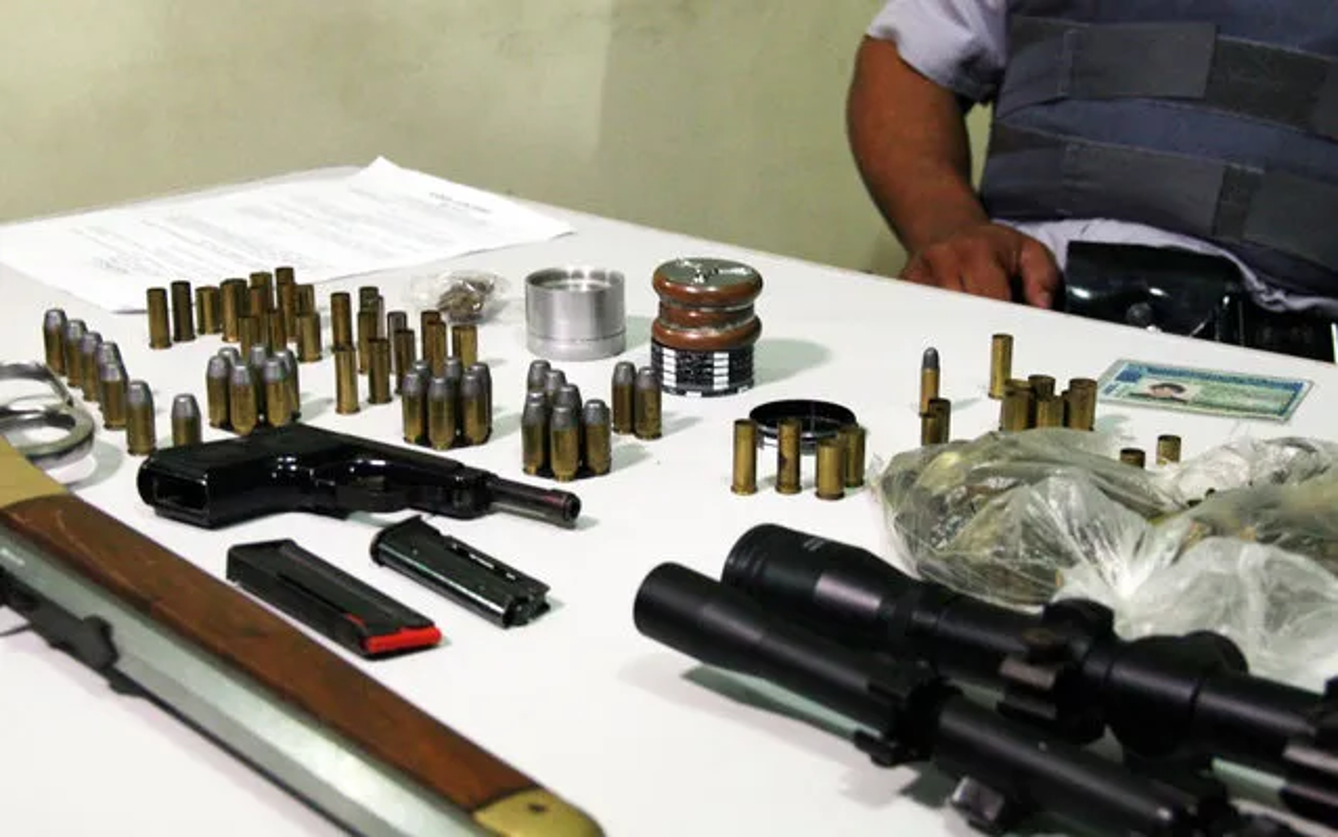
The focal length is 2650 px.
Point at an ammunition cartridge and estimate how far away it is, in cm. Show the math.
Location: (534, 434)
Edges: (532, 476), (537, 392)
Apparent span = √((537 - 532)² + (476 - 392)²) = 84 px
Actual span ≈ 3.7 cm
Depth = focal length × actual span / apparent span = 2650 × 3.7 / 84 = 116.7 cm
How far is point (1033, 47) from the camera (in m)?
1.740
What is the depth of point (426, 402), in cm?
121.5
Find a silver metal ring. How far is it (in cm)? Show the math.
Location: (576, 312)
Edges: (526, 310), (625, 314)
Apparent span = √((625 - 526)² + (314 - 310)²) = 99 px
Actual span ≈ 5.0 cm
Depth = focal length × actual span / apparent span = 2650 × 5.0 / 99 = 133.8 cm
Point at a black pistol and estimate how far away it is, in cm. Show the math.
Location: (329, 482)
Edges: (141, 473), (576, 499)
Apparent span = √((576 - 141)² + (499 - 473)²) = 436 px
Actual span ≈ 18.7 cm
Depth = focal length × actual span / apparent span = 2650 × 18.7 / 436 = 113.7 cm
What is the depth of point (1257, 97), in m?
1.632
